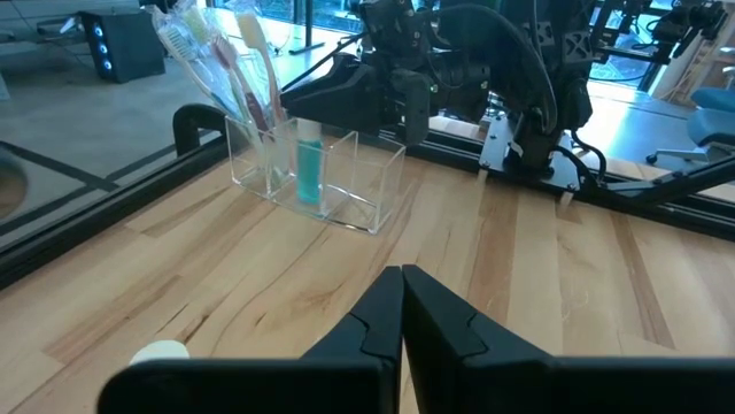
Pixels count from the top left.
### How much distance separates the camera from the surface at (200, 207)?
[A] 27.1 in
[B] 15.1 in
[B]

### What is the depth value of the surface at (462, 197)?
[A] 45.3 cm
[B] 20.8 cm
[A]

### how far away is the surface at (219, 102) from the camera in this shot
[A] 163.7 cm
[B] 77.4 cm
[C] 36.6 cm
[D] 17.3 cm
[C]

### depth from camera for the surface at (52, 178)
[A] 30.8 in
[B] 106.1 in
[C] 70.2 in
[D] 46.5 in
[C]

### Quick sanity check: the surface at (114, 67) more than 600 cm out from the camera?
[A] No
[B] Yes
[A]

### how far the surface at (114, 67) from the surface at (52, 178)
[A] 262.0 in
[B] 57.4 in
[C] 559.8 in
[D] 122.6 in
[B]

